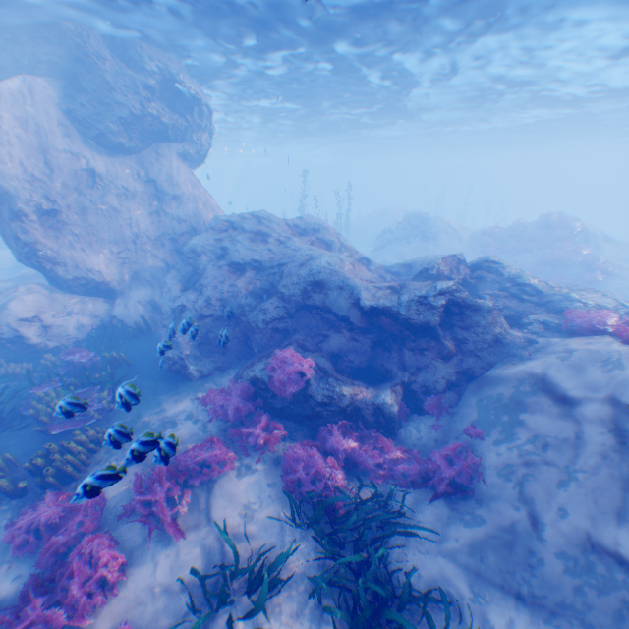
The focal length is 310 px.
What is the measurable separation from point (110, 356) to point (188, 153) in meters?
11.8

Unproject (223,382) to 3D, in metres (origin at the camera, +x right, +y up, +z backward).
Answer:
(-2.83, -2.13, -9.79)

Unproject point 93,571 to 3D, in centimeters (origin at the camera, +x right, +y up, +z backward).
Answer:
(-372, -434, -531)

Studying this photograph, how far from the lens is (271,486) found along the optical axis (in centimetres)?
697

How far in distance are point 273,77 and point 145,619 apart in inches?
898

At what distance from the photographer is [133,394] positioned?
237 inches

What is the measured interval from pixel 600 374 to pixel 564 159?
8796 centimetres

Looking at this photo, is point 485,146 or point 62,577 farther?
point 485,146

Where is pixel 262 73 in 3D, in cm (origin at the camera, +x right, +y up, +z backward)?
(-289, 1350, -1759)

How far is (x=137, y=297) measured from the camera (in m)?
13.1

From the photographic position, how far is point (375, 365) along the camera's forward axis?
9500mm

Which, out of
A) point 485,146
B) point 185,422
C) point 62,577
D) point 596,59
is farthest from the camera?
point 485,146

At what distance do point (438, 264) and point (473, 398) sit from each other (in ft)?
15.1

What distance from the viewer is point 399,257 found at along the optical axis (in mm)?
25891

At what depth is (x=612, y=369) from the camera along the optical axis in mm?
6262

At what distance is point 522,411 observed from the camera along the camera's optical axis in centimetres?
704

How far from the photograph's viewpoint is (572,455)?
592cm

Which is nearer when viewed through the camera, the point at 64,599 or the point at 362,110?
the point at 64,599

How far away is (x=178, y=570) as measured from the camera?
5602mm

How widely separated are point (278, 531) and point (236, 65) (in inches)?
805

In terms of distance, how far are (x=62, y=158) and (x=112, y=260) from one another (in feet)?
14.0

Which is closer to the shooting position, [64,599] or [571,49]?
[64,599]

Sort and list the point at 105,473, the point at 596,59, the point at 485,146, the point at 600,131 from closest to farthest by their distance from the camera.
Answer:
1. the point at 105,473
2. the point at 596,59
3. the point at 600,131
4. the point at 485,146
